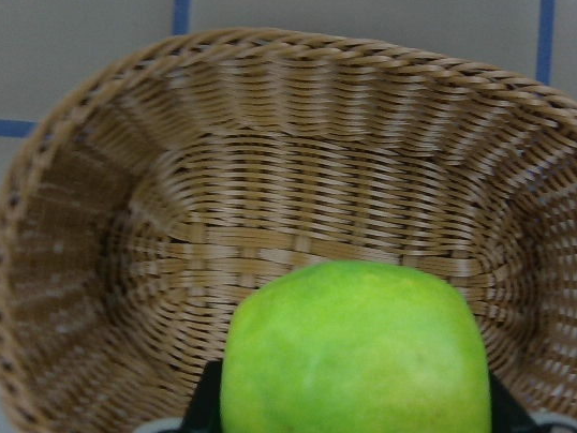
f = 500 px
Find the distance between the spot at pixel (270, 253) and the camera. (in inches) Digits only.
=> 12.0
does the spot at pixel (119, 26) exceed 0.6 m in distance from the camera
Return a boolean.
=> False
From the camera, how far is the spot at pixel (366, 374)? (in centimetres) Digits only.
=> 13.7
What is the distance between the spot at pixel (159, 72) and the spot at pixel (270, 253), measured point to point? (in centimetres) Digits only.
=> 12.2
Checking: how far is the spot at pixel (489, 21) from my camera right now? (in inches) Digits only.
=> 12.8
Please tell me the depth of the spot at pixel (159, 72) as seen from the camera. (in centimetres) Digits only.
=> 24.7
